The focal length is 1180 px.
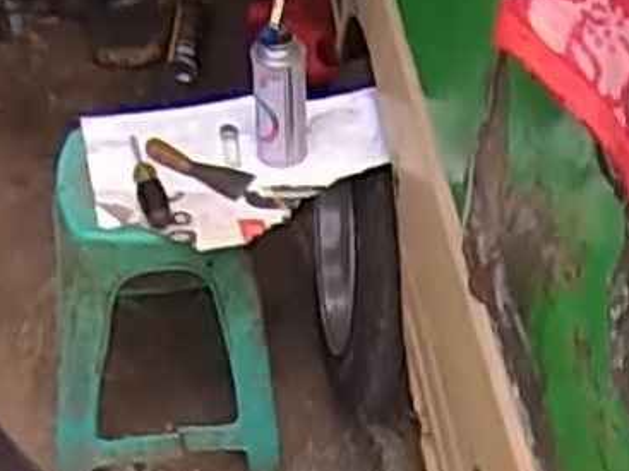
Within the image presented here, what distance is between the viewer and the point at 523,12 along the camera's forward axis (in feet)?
2.759

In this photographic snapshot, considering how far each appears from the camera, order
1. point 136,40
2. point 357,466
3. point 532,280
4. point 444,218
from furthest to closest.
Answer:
point 136,40 → point 357,466 → point 444,218 → point 532,280

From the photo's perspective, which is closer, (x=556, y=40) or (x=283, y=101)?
(x=556, y=40)

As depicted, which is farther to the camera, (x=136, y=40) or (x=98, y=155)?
(x=136, y=40)

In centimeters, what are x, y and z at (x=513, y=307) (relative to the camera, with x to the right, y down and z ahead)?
(16.7, 6.0, 98.8)

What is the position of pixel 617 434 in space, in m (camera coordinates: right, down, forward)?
(0.204, 0.134, 0.792)

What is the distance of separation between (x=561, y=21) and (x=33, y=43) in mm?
1742

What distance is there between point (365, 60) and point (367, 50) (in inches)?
1.82

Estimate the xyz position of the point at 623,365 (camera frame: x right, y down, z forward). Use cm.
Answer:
(20.3, 8.6, 77.6)

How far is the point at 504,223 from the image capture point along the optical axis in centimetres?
100.3

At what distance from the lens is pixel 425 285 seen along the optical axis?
1.291 metres

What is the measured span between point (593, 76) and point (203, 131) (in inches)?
29.64

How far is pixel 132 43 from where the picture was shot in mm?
2261

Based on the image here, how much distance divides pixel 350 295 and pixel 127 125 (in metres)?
0.407

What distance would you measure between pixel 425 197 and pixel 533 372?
0.437 metres

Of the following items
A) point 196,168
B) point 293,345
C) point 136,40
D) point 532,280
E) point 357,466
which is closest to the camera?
point 532,280

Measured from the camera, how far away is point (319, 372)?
180.0 cm

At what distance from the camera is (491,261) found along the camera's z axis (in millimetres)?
1043

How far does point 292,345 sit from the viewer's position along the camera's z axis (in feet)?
6.213

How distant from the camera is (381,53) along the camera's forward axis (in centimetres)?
152.4

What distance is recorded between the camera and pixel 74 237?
4.517 feet

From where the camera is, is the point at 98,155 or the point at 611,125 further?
the point at 98,155

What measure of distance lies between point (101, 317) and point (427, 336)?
41.0 cm
